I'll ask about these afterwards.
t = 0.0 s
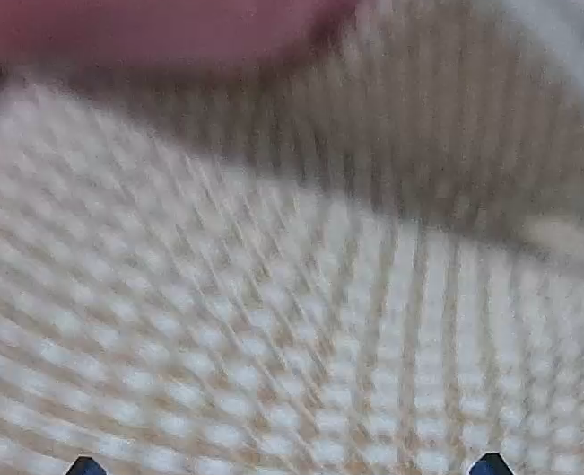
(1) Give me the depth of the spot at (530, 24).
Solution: 0.159 meters
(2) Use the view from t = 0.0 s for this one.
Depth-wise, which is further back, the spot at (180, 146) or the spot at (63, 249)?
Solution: the spot at (180, 146)
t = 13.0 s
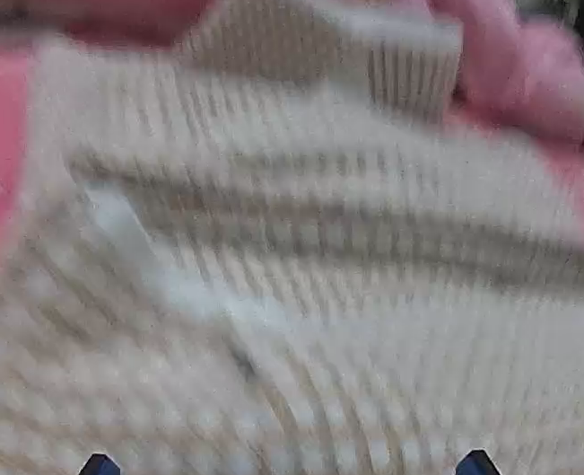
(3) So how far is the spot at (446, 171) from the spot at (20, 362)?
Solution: 0.286 meters
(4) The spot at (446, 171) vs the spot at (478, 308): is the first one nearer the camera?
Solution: no
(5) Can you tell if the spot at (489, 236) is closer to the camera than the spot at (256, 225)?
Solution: no
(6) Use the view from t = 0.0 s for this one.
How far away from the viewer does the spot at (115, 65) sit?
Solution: 0.218 meters
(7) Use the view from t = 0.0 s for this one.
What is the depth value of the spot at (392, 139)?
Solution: 0.219 meters
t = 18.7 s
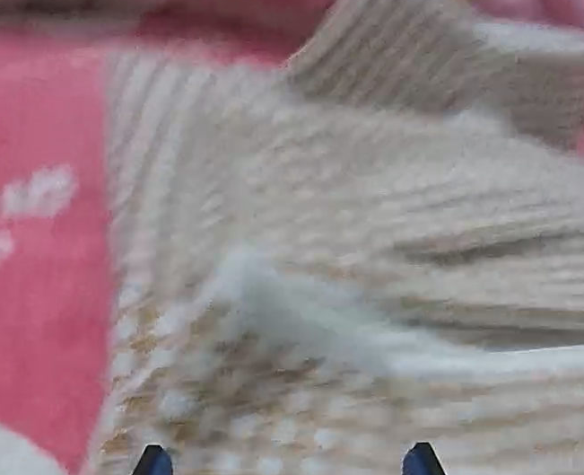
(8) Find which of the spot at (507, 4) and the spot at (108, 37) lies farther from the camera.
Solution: the spot at (507, 4)
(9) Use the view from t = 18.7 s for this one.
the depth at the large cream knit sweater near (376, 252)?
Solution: 0.206 meters
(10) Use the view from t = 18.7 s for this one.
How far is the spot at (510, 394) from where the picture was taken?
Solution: 0.172 meters
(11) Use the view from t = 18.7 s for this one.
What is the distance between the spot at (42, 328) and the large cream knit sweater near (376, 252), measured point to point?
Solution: 0.126 meters
